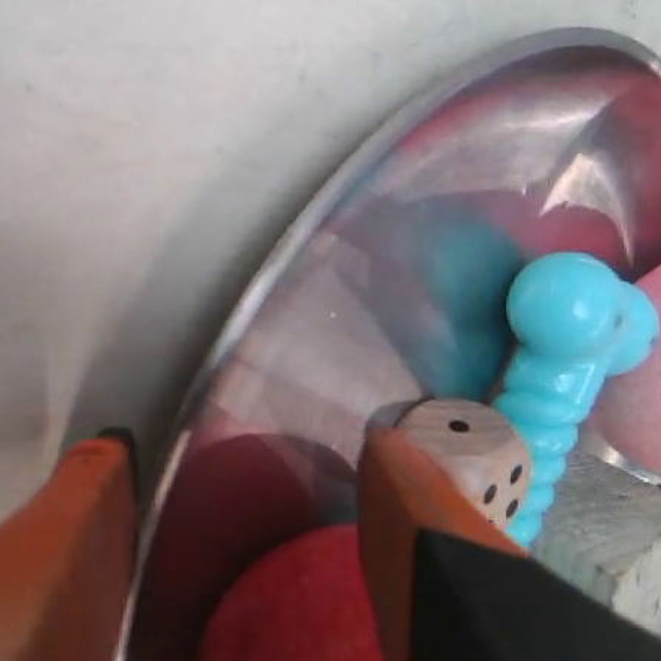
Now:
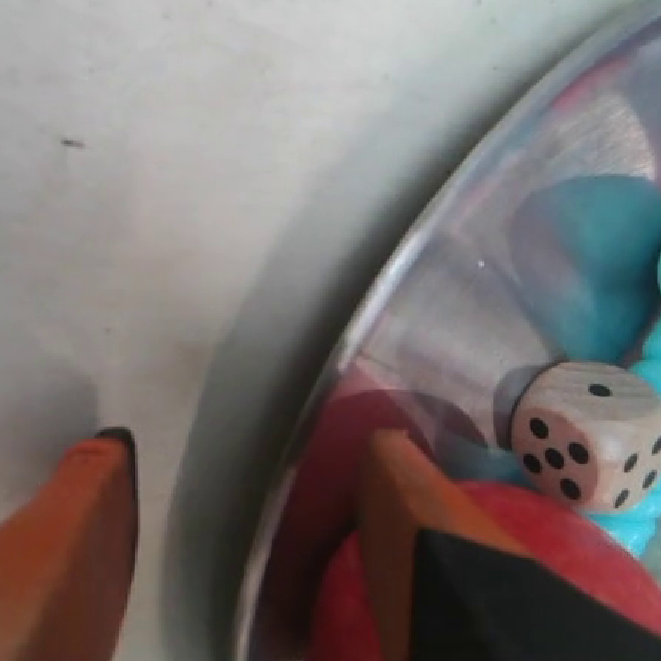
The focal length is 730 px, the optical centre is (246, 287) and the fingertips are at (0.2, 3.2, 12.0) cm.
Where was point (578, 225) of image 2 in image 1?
[433, 263]
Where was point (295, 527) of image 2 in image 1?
[171, 587]
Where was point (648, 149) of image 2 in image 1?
[488, 196]
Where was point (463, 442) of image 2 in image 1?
[338, 482]
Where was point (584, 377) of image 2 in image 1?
[445, 414]
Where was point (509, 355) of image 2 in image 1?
[377, 395]
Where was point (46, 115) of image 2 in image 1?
out of view
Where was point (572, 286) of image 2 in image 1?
[429, 328]
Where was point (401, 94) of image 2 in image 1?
[234, 163]
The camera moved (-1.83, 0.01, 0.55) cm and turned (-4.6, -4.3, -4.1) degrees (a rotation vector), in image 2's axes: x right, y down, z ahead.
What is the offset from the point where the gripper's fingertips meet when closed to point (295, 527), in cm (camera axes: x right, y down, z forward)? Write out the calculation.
Match in image 1: (171, 587)
Lens distortion: small
Without the rotation = (171, 587) rotated by (4.6, 4.3, 4.1) degrees = (209, 515)
Shift in x = 209 - 295 = -86 px
Pixels from centre = 209 - 246 = -37 px
Depth = (focal length * move right - pixels from centre * move ahead) / shift = (730 * (-1.83) - (-37) * 0.55) / (-86) = (-1335.9 - (-20.35)) / (-86) = -1315.55 / (-86) = 15.3 cm
Right of the camera = (x - centre x) * depth / focal length = (295 - 246) * 15.3 / 730 = 1.0 cm
Down from the camera = (y - centre y) * depth / focal length = (527 - 287) * 15.3 / 730 = 5.0 cm
Offset = (right, down, depth) - fingertips = (1.0, 5.0, 15.3) - (0.2, 3.2, 12.0) = (0.8, 1.8, 3.3) cm
Between the fingers? no
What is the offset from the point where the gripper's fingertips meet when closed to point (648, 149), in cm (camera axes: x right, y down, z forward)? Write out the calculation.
Match in image 1: (488, 196)
Lens distortion: small
Without the rotation = (488, 196) rotated by (4.6, 4.3, 4.1) degrees = (562, 153)
Shift in x = 562 - 648 = -86 px
Pixels from centre = 562 - 246 = 316 px
Depth = (focal length * move right - pixels from centre * move ahead) / shift = (730 * (-1.83) - 316 * 0.55) / (-86) = (-1335.9 - 173.8) / (-86) = -1509.7 / (-86) = 17.6 cm
Right of the camera = (x - centre x) * depth / focal length = (648 - 246) * 17.6 / 730 = 9.7 cm
Down from the camera = (y - centre y) * depth / focal length = (149 - 287) * 17.6 / 730 = -3.3 cm
Offset = (right, down, depth) - fingertips = (9.7, -3.3, 17.6) - (0.2, 3.2, 12.0) = (9.5, -6.5, 5.6) cm
Between the fingers? no
